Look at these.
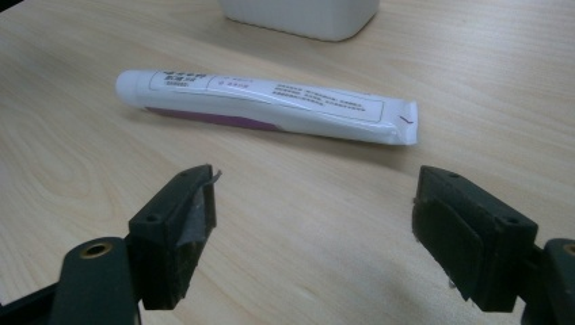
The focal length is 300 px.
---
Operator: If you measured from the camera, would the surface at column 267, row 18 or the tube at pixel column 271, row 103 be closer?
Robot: the tube at pixel column 271, row 103
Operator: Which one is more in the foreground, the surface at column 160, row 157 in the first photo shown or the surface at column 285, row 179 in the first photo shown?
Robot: the surface at column 285, row 179 in the first photo shown
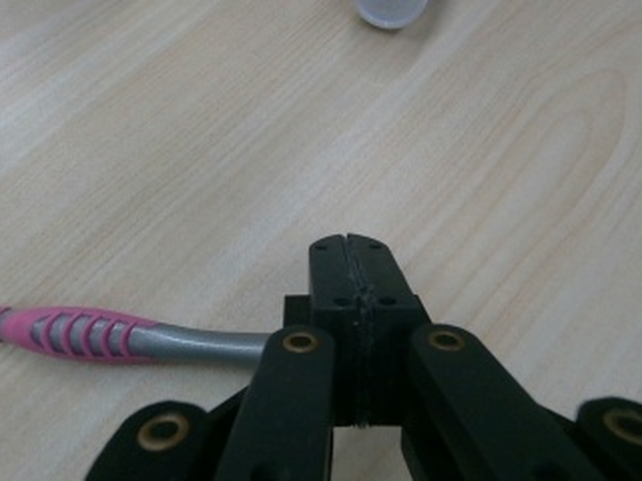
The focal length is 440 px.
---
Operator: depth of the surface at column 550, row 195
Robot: 13.2 centimeters
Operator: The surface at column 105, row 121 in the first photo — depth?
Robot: 22.7 centimeters
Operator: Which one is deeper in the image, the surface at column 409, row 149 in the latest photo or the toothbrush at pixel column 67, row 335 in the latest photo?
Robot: the surface at column 409, row 149 in the latest photo
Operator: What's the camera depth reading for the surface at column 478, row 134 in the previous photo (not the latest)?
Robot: 16.3 centimeters
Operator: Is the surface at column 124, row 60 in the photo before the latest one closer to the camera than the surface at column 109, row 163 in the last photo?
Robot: no
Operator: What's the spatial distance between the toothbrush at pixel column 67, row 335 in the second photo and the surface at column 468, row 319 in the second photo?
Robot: 10.4 centimeters
